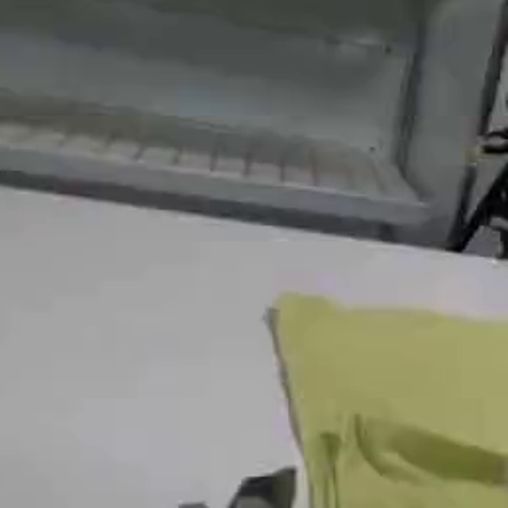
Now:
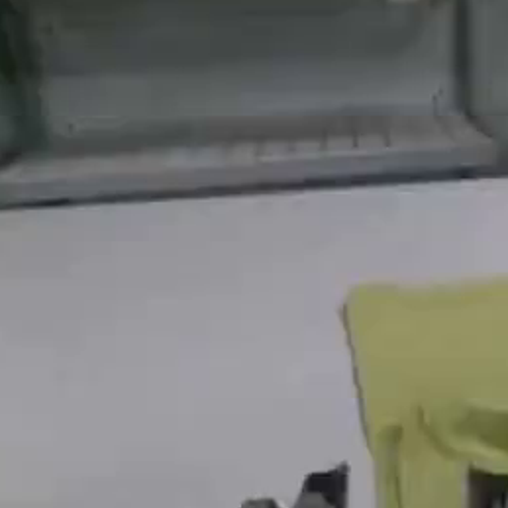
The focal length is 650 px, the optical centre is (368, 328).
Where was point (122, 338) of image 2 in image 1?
out of view
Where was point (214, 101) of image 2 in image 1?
[139, 94]
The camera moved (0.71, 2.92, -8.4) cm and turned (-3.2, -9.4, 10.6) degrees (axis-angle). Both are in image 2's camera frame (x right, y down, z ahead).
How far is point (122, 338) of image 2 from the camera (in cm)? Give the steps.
Same point in image 1: out of view, so can't triangulate
Depth ≈ 44.9 cm
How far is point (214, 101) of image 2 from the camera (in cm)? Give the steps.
Same point in image 1: (139, 94)
Lens distortion: small
Corrected for the turn = (139, 94) rotated by (3.2, 9.4, -10.6) degrees = (209, 100)
Disparity in x = 209 - 214 = -5 px, too small to triangulate
Depth ≈ 140.2 cm
